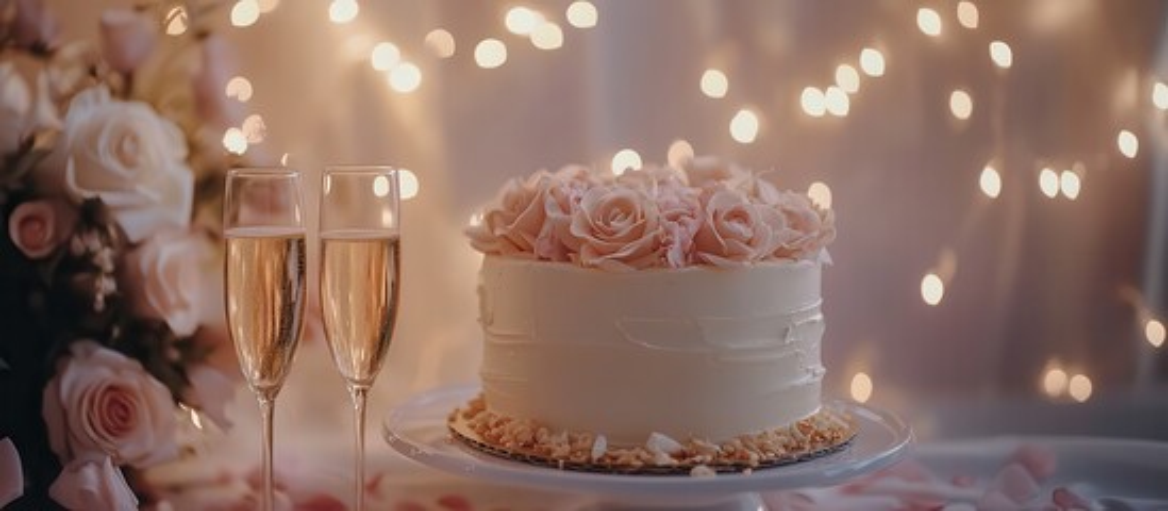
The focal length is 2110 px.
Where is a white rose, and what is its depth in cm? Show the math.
Pixel: (128, 162)
Opposite edges: (75, 99), (181, 226)
Apparent size = √((181 − 75)² + (226 − 99)²) = 165 px
Real size ≈ 9.3 cm
Distance from the camera = focal length × real size / apparent size = 2110 × 9.3 / 165 = 118.9 cm
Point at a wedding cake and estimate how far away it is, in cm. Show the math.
Pixel: (652, 320)
Opposite edges: (481, 320), (822, 320)
Apparent size = 822 − 481 = 341 px
Real size ≈ 17.8 cm
Distance from the camera = focal length × real size / apparent size = 2110 × 17.8 / 341 = 110.1 cm
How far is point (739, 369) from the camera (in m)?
1.10
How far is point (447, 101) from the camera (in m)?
1.39
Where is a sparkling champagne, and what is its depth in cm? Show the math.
Pixel: (264, 301)
Opposite edges: (264, 228), (264, 394)
Apparent size = 394 − 228 = 166 px
Real size ≈ 8.4 cm
Distance from the camera = focal length × real size / apparent size = 2110 × 8.4 / 166 = 106.8 cm
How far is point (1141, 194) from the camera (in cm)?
146.0
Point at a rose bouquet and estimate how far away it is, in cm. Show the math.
Pixel: (652, 218)
Opposite edges: (481, 218), (830, 218)
Apparent size = 830 − 481 = 349 px
Real size ≈ 18.2 cm
Distance from the camera = focal length × real size / apparent size = 2110 × 18.2 / 349 = 110.0 cm
